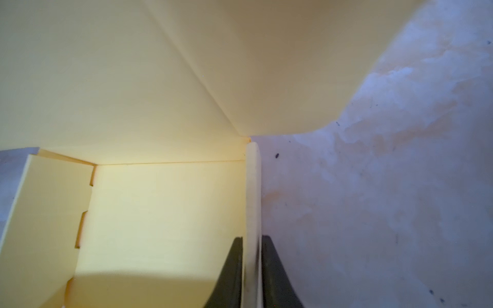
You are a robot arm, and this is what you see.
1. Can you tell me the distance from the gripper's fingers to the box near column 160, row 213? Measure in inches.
3.0 inches.
